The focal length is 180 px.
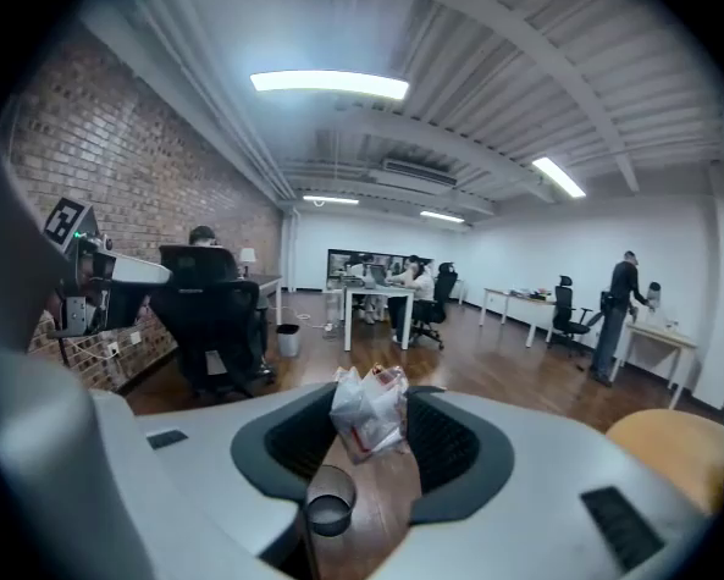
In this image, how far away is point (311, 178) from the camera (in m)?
3.214

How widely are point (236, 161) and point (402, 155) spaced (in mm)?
2573

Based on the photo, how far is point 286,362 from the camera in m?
1.631

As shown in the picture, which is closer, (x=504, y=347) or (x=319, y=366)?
(x=319, y=366)

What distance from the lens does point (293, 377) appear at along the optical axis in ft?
4.611

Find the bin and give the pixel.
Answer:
(329, 509)

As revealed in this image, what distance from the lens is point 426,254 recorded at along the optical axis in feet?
18.291

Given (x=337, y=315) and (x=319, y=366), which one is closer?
(x=319, y=366)

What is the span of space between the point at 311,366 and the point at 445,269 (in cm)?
192.6

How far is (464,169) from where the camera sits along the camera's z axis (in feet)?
8.917

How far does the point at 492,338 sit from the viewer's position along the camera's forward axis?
244.3 centimetres

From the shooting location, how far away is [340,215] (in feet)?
16.816

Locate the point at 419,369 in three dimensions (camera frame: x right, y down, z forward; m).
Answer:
(0.552, 0.770, 1.650)

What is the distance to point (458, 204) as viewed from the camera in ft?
12.445

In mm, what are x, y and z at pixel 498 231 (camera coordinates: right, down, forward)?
(3405, -1500, 3858)

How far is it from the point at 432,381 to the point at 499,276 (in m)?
3.833

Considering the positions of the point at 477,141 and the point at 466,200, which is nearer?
the point at 477,141

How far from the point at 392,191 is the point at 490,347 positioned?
4063mm
